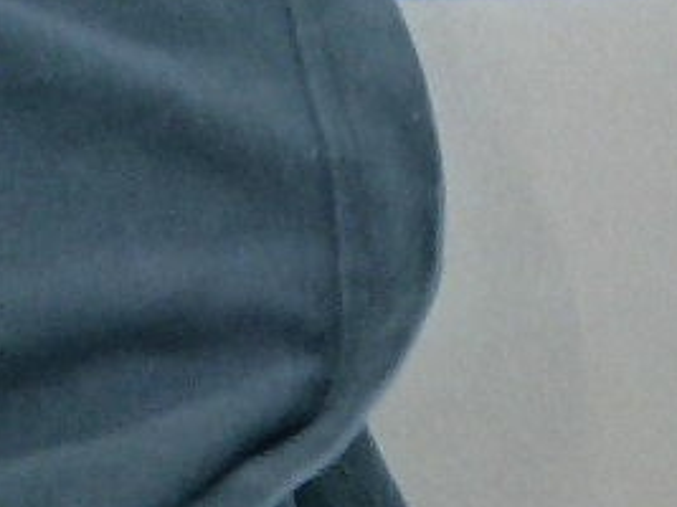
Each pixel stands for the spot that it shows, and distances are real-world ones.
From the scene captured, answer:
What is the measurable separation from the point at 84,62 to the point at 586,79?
4.56 inches

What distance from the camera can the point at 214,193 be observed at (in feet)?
0.70

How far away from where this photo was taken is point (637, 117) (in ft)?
0.89

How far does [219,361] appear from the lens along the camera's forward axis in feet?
0.65

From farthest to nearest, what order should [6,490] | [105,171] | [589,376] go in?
[589,376] → [105,171] → [6,490]

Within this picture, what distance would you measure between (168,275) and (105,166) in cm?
2.4

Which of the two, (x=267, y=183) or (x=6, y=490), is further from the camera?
(x=267, y=183)

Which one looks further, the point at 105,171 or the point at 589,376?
the point at 589,376

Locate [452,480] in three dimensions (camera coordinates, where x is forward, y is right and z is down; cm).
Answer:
(23.1, 2.2, 4.4)

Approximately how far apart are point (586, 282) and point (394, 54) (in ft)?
0.21

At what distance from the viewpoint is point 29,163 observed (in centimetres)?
20.6

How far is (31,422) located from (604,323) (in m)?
0.12

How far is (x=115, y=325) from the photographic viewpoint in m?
0.20

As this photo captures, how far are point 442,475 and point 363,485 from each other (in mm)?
24

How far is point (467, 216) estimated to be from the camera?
0.828 ft

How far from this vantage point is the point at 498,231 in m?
0.25

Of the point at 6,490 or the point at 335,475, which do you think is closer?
the point at 6,490

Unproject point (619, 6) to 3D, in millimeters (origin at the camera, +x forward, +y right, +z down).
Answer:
(282, 63, -56)

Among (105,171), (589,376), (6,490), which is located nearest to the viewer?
(6,490)

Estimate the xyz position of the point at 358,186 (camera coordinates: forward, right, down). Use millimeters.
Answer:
(222, 4, -12)

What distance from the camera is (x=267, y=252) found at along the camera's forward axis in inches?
8.30

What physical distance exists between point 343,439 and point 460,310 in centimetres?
5.6

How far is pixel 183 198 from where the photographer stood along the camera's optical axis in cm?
21.1
